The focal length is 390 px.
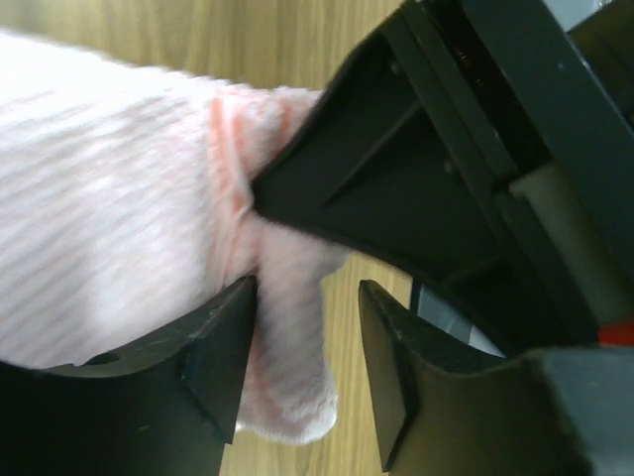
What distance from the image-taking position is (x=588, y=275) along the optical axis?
0.07m

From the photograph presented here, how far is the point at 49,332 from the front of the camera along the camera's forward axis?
0.350 ft

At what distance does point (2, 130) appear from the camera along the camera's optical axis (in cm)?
9.1

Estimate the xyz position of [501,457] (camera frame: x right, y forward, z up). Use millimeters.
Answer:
(20, 43, -24)

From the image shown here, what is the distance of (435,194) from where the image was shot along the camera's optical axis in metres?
0.10

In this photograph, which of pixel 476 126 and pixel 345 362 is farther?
pixel 345 362

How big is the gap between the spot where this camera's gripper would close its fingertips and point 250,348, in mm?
32

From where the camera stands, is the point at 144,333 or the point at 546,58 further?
the point at 144,333

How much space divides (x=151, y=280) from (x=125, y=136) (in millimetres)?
45

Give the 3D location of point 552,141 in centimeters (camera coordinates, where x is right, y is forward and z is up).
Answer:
(4.0, 6.6, 1.8)

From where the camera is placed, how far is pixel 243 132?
0.441 feet

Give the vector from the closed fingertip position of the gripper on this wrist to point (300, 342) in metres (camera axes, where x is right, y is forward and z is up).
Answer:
(-0.001, -0.006, -0.020)

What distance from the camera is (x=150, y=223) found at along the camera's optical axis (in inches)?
4.78

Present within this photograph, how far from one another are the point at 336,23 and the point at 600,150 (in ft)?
0.48

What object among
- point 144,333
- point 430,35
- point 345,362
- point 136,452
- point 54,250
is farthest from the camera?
point 345,362

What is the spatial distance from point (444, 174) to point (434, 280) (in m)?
0.03

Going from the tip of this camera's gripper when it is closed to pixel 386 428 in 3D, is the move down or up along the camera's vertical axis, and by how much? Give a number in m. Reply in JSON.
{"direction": "down", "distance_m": 0.029}

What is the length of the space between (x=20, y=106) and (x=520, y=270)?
0.397ft

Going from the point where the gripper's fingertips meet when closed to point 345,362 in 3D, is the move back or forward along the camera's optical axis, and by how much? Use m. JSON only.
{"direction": "forward", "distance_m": 0.083}

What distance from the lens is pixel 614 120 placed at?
0.201 ft

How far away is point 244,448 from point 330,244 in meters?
0.11

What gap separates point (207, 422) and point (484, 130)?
9.2cm

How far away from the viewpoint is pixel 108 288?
4.57 inches

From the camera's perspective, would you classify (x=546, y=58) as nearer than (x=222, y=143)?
Yes

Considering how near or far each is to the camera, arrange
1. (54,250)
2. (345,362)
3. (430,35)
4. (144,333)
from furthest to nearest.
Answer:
1. (345,362)
2. (144,333)
3. (54,250)
4. (430,35)

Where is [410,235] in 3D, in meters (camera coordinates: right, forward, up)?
(0.025, 0.107, 0.002)

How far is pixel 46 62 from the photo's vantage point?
0.314ft
